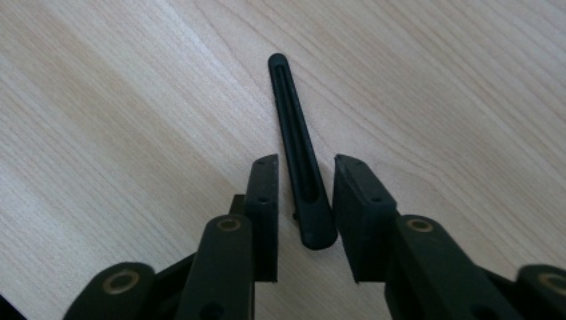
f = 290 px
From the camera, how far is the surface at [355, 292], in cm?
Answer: I'd say 12.3 centimetres.
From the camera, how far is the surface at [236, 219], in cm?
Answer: I'd say 7.2 centimetres.
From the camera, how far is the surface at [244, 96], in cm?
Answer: I'd say 12.1 centimetres.
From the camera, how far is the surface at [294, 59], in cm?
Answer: I'd say 12.3 centimetres.
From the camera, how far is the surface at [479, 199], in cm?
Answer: I'd say 12.5 centimetres.
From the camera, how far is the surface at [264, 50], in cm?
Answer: I'd say 12.2 centimetres.
